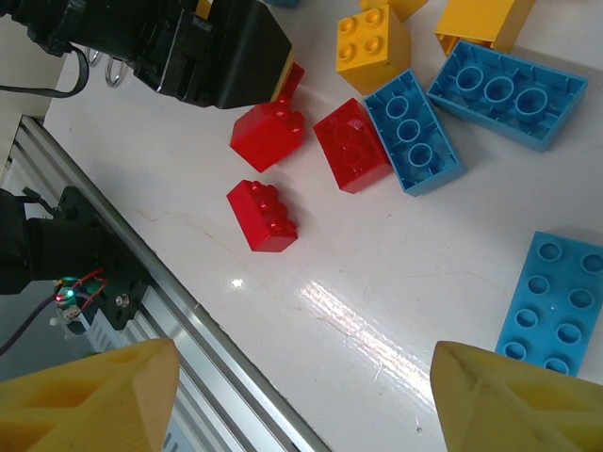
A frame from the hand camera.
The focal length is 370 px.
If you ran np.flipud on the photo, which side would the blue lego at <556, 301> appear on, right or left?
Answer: right
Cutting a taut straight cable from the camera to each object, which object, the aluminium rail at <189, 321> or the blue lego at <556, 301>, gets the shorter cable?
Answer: the blue lego
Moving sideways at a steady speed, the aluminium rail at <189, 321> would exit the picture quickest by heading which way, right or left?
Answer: left
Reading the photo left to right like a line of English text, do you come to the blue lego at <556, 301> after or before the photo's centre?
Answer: after
